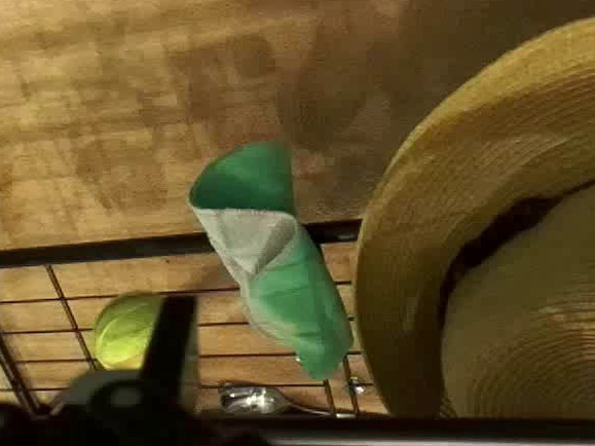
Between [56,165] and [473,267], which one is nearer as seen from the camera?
[473,267]

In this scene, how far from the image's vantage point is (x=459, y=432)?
12.74 inches

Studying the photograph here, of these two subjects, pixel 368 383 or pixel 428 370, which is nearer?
pixel 428 370

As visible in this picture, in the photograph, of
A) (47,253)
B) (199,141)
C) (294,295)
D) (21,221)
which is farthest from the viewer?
(21,221)

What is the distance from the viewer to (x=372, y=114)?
59.3cm

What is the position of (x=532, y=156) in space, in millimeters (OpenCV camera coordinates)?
(127, -36, 417)

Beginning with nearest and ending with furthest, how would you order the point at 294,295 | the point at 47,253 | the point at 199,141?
the point at 294,295 < the point at 47,253 < the point at 199,141

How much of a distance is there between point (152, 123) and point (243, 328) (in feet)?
0.722

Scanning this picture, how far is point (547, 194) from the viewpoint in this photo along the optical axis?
42.5cm

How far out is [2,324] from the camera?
81.0cm

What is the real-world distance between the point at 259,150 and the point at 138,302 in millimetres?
135

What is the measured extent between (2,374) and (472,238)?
607mm

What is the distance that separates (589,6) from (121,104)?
365 mm

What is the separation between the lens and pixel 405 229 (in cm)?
45.3

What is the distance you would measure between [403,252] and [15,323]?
1.685 feet

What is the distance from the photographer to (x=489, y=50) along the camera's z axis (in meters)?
0.548

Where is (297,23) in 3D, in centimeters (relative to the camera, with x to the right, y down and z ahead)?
(-0.1, -14.9, 56.9)

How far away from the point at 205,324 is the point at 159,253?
23.9cm

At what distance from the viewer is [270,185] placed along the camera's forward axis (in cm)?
48.7

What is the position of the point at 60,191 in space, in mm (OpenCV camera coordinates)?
(-223, -29, 696)

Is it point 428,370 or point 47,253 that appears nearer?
point 428,370

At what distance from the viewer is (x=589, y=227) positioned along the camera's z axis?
374 millimetres

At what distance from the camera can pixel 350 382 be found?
715 millimetres
